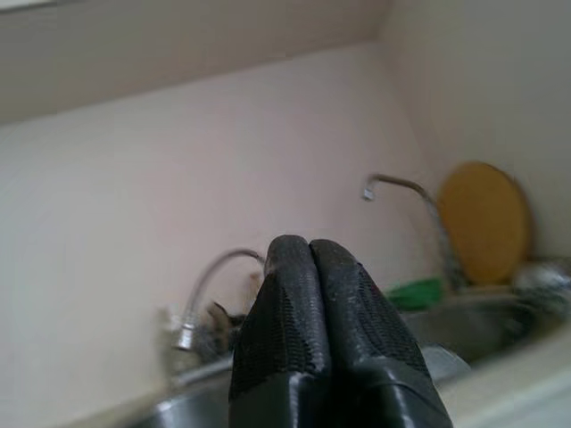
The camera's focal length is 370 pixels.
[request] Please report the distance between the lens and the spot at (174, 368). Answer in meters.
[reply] 0.821
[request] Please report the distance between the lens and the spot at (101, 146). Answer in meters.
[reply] 0.943
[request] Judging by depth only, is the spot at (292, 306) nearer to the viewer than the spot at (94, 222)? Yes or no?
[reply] Yes.
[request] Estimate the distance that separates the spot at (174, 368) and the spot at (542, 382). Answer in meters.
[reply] 0.708
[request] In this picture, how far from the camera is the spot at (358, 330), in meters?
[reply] 0.061
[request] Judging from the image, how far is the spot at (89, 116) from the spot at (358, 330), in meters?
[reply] 1.079
